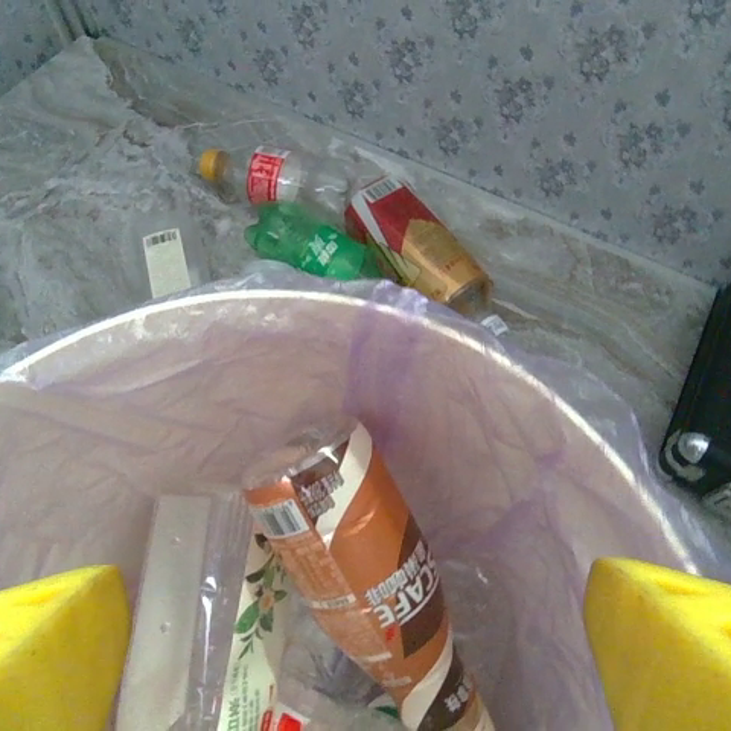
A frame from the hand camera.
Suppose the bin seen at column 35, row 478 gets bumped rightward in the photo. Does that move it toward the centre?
yes
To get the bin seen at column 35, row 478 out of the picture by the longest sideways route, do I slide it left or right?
right
